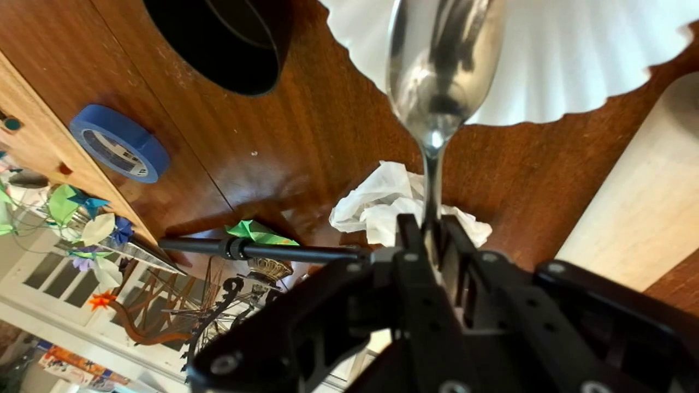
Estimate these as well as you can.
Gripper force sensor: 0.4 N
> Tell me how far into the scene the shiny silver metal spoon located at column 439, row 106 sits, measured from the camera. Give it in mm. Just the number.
138
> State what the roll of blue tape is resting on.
The roll of blue tape is on the brown wooden surface.
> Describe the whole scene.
A black gripper holds a shiny metal spoon over a brown wooden surface. Around it are a roll of blue tape, a dark round container, crumpled white paper, a white fluted item and a pale cylinder. Colourful folded-paper shapes and white furniture or woodwork appear off to the left side.
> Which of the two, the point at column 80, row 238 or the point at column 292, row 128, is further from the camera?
point at column 80, row 238
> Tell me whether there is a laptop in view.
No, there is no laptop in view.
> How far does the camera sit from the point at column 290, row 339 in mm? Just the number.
90
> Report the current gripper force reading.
0.4 N
